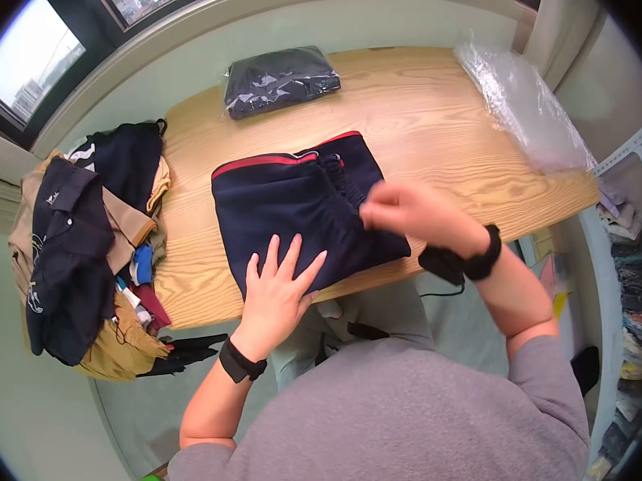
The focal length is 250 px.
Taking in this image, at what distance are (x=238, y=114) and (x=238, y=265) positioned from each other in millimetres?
315

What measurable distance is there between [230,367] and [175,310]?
0.613 feet

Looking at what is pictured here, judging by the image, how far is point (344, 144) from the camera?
0.386 m

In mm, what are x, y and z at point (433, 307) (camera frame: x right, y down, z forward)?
(511, 299, 1009)

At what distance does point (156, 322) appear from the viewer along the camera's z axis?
1.229 feet

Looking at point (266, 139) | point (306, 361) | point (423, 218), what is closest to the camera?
point (423, 218)

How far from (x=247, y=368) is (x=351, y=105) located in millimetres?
503

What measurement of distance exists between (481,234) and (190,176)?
504mm

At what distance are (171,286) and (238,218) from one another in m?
0.192

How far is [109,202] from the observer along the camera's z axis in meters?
0.356

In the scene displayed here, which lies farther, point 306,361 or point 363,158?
point 306,361

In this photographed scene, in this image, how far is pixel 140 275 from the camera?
374 millimetres

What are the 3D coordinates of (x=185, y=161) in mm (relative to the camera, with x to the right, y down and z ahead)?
(-295, -176, 461)

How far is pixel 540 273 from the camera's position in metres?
0.846

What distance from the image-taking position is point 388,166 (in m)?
0.412

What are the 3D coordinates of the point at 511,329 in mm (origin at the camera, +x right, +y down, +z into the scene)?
(247, 112, 232)

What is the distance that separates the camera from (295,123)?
17.77 inches

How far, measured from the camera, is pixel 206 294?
0.375 metres

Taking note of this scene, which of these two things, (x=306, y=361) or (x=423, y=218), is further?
(x=306, y=361)

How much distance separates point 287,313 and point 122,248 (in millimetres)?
358

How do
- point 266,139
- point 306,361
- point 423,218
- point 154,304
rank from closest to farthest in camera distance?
point 423,218 → point 154,304 → point 266,139 → point 306,361

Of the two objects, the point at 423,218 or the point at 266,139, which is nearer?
the point at 423,218

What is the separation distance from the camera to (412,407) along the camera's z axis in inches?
6.95
